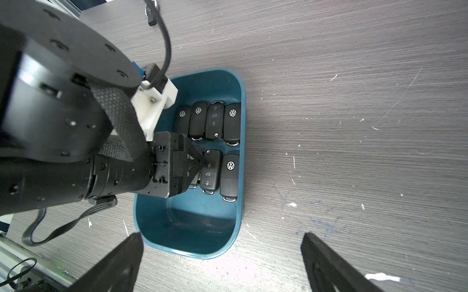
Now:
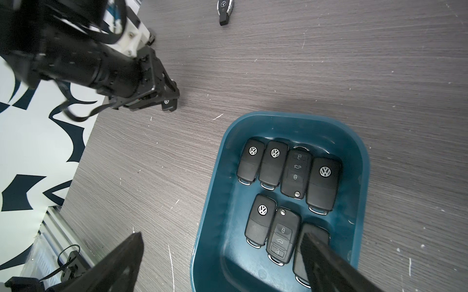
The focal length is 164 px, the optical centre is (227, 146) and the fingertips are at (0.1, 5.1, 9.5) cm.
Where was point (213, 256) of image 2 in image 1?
[158, 210]
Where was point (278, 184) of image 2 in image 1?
[203, 134]
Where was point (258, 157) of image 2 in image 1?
[187, 117]
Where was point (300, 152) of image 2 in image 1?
[216, 105]
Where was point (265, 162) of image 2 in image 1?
[192, 120]
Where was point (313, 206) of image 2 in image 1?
[229, 141]
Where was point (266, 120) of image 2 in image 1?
[187, 85]
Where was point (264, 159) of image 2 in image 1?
[191, 117]
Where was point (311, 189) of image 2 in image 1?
[225, 128]
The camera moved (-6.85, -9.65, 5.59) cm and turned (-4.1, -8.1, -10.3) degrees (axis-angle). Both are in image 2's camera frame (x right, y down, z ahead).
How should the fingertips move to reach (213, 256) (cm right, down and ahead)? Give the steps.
In image 1: (158, 210)
Lens distortion: small
Without the rotation = (158, 210) rotated by (4.1, 8.1, 10.3) degrees = (177, 184)
Parallax in y = 184 − 256 = -72 px
Pixels from centre = 184 − 146 = 38 px
Depth = (focal length × move down − pixels from centre × move ahead) / parallax = (164 × (-9.65) − 38 × 5.59) / (-72) = (-1582.6 − 212.42) / (-72) = -1795.02 / (-72) = 24.9 cm
Right of the camera ≈ -2.2 cm
Down from the camera ≈ 15.6 cm
Offset = (right, down, depth) − fingertips = (-2.2, 15.6, 24.9) − (0.1, 5.1, 9.5) = (-2.3, 10.5, 15.4) cm
Would the fingertips close on that exact spot? no
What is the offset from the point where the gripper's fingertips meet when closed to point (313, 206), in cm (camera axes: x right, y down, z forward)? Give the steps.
In image 1: (229, 141)
Lens distortion: small
Without the rotation = (229, 141) rotated by (4.1, 8.1, 10.3) degrees = (254, 132)
Parallax in y = 132 − 206 = -74 px
Pixels from centre = 132 − 146 = -14 px
Depth = (focal length × move down − pixels from centre × move ahead) / parallax = (164 × (-9.65) − (-14) × 5.59) / (-74) = (-1582.6 − (-78.26)) / (-74) = -1504.34 / (-74) = 20.3 cm
Right of the camera ≈ 10.7 cm
Down from the camera ≈ 7.0 cm
Offset = (right, down, depth) − fingertips = (10.7, 7.0, 20.3) − (0.1, 5.1, 9.5) = (10.6, 1.9, 10.8) cm
Would the fingertips close on that exact spot? no
